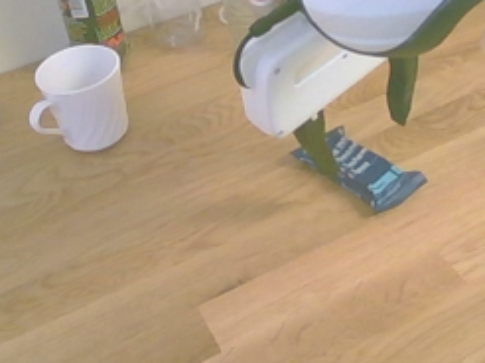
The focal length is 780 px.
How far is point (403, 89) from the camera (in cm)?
67.3
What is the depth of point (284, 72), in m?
0.547
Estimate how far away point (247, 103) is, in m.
0.572
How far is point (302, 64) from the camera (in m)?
0.560
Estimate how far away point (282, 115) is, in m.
0.567
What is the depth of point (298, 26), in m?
0.554
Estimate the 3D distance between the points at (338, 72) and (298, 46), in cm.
5.4
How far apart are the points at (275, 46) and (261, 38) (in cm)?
1.2
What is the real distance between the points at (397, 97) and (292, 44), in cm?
17.3
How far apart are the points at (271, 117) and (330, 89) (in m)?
0.057
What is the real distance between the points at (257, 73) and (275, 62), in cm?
1.6
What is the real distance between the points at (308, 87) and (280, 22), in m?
0.059
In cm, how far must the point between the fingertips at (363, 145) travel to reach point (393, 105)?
4.5
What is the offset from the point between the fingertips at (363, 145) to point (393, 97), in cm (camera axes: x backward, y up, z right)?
0.1, 4.2, 2.6
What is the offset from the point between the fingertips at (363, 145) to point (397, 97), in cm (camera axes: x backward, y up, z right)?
0.7, 4.2, 2.9
